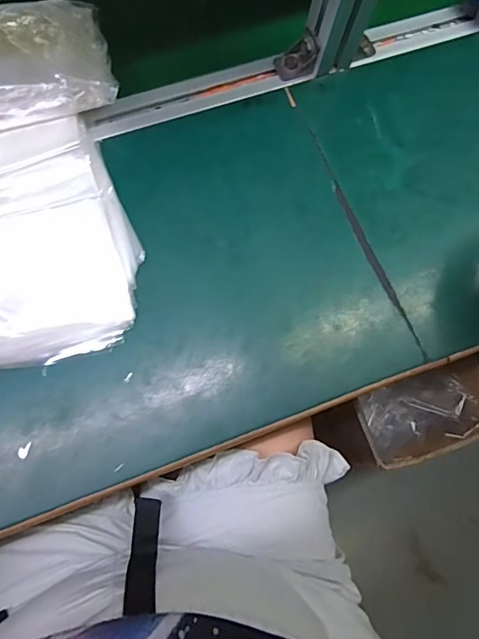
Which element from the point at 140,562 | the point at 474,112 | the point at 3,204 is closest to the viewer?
the point at 3,204

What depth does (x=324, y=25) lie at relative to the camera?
0.37m

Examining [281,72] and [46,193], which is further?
[281,72]

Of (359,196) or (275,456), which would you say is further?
(275,456)

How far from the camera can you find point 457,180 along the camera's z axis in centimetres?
41.3

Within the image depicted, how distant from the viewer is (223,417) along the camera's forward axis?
343 millimetres

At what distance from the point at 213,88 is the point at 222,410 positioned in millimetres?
320

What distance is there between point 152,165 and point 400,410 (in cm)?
71.3

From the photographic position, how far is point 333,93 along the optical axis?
16.35 inches

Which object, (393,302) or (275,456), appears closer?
(393,302)

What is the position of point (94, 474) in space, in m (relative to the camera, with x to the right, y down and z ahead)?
(-0.109, 0.114, 0.326)

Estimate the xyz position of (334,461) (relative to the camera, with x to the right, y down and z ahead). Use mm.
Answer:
(104, 154, 500)

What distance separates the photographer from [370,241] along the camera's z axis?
0.38m

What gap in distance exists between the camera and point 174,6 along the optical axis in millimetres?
610

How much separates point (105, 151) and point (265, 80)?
18.1 centimetres

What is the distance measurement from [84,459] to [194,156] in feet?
0.91

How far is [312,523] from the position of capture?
47.2cm

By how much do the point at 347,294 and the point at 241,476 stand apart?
0.21m

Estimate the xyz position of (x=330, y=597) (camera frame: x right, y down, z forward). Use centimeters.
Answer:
(8.4, 26.0, 44.0)

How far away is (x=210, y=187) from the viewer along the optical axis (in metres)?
0.39

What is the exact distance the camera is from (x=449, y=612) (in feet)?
3.65

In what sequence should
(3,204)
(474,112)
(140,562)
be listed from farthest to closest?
(474,112), (140,562), (3,204)

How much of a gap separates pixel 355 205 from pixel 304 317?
0.381 ft
